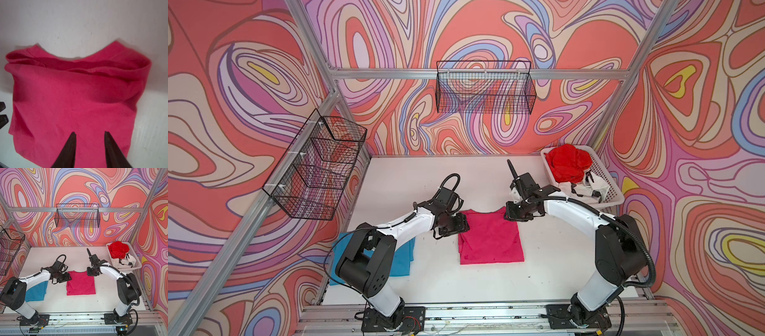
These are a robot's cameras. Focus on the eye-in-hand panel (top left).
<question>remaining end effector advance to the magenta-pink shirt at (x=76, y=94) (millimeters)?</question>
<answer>61 millimeters</answer>
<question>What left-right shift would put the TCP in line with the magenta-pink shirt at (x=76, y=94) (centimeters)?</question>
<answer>2 centimeters left</answer>
